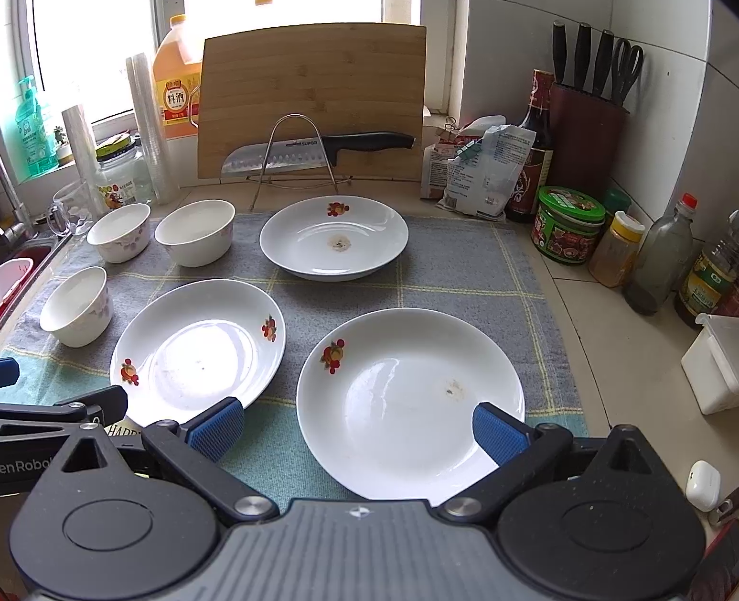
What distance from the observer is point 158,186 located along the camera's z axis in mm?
552

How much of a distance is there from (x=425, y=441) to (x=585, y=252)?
35.8 centimetres

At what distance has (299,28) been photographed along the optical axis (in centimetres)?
42.1

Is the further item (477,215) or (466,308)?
(477,215)

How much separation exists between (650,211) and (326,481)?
1.692 feet

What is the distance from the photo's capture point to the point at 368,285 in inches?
15.78

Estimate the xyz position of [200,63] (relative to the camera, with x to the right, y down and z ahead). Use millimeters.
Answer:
(-289, -420, 469)

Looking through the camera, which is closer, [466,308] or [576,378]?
[576,378]

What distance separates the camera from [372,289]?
1.303 feet

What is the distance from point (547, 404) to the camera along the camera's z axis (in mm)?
288

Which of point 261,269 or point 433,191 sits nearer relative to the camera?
point 261,269

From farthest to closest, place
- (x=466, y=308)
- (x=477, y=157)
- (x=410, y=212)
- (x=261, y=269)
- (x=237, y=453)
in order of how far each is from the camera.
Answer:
(x=410, y=212), (x=477, y=157), (x=261, y=269), (x=466, y=308), (x=237, y=453)

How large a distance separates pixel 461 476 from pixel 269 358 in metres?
0.19

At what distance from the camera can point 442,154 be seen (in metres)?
0.52

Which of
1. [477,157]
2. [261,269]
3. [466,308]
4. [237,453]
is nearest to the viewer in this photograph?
[237,453]

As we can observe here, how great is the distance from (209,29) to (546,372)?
2.395 ft

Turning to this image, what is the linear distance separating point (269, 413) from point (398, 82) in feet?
1.53

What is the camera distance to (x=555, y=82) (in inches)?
16.45

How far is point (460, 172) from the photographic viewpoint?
0.49 metres

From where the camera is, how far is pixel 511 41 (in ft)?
1.38

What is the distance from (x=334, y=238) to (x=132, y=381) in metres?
0.30

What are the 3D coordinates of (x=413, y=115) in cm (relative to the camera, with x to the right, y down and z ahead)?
(6.5, -27.0, 46.8)

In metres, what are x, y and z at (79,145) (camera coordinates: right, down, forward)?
(-0.553, -0.310, 0.464)
